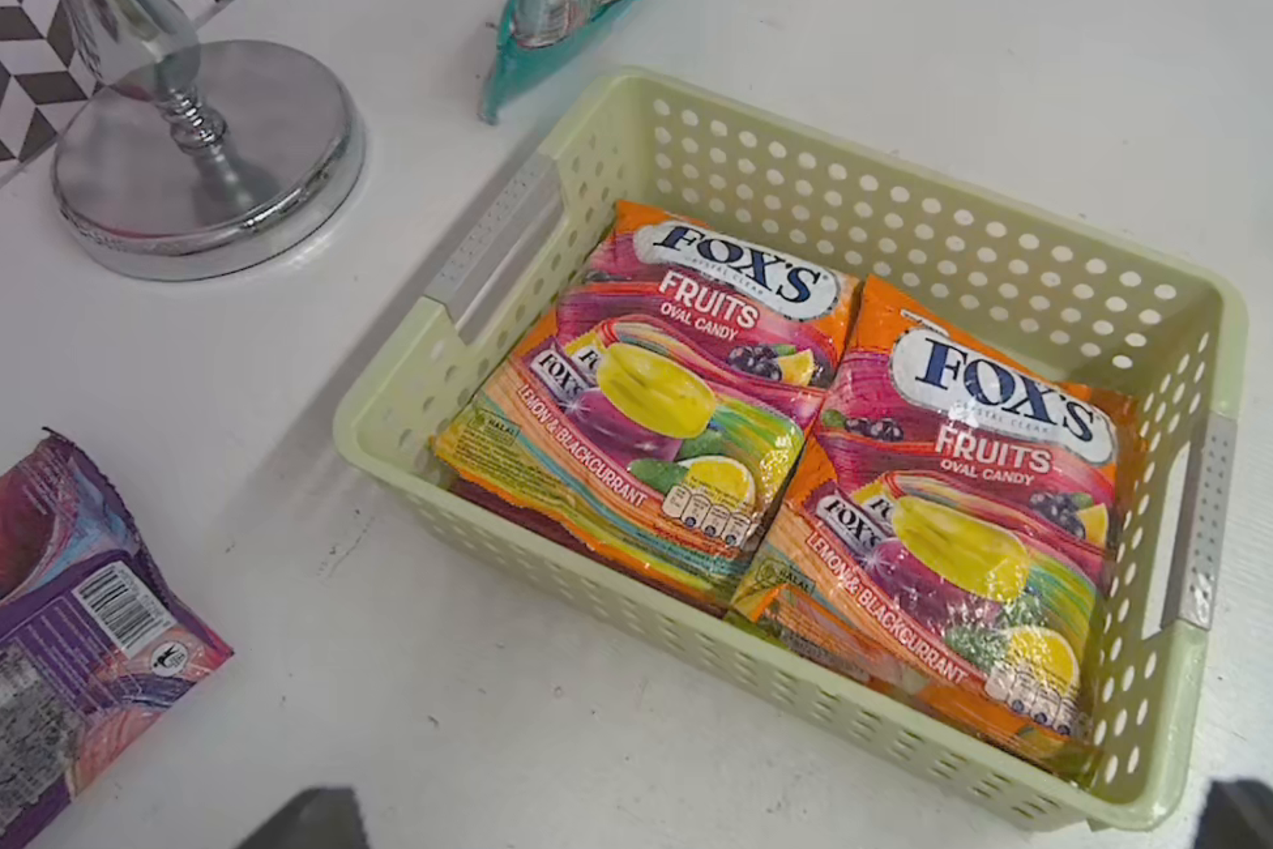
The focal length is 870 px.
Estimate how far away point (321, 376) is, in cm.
40.7
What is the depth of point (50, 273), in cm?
43.3
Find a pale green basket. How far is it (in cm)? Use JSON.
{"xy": [1111, 314], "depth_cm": 38.0}
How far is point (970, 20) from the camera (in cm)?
55.1
